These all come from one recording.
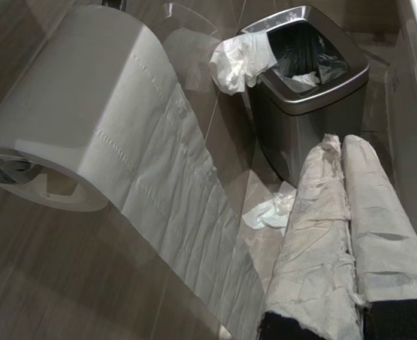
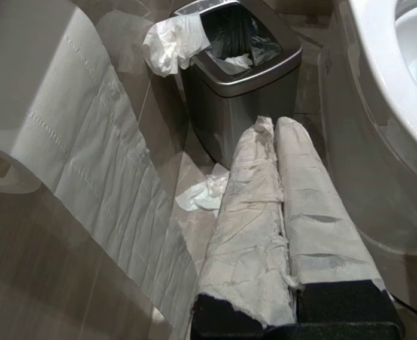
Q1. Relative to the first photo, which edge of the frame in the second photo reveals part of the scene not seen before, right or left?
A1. right

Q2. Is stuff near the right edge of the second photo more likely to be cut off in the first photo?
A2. yes

